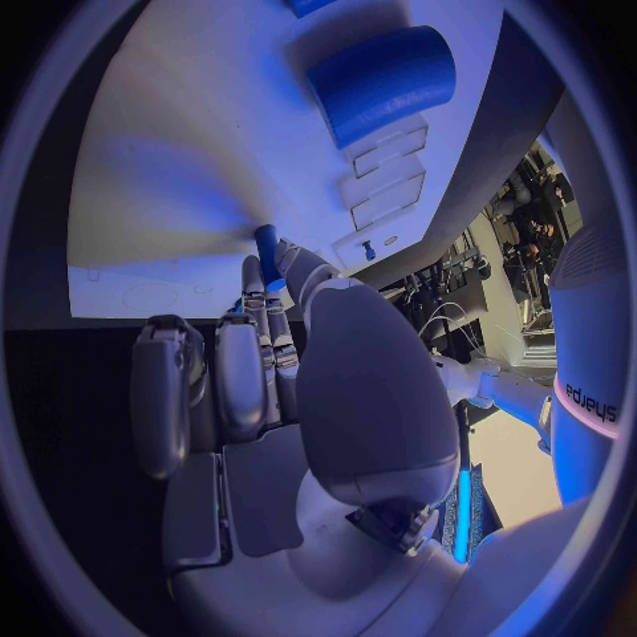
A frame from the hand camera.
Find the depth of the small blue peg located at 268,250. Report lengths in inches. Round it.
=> Looks like 5 in.
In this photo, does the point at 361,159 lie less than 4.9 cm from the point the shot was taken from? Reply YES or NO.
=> NO
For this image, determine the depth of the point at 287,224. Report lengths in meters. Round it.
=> 0.15 m, roughly.
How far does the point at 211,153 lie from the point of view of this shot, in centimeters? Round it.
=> Somewhere near 7 cm.
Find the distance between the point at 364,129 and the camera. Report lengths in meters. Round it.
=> It's roughly 0.06 m from the lens.
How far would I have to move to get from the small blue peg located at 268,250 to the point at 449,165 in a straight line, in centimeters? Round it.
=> It's about 19 cm.
